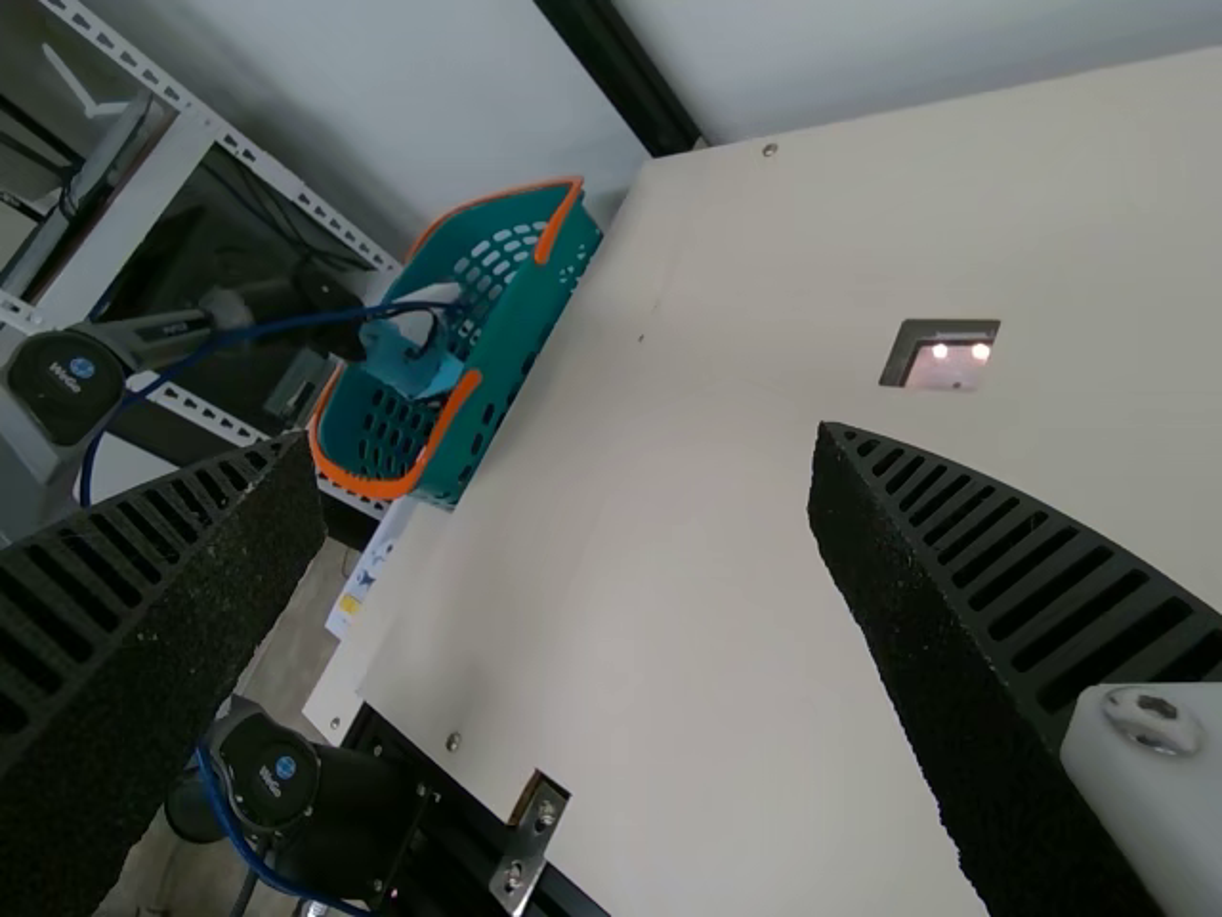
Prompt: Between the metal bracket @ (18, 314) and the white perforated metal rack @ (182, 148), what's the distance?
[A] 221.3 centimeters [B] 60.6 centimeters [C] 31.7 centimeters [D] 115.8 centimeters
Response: C

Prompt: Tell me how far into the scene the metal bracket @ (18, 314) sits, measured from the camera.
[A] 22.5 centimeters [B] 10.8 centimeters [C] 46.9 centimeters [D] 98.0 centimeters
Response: D

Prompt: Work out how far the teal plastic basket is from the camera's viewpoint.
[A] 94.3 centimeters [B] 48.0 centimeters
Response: A

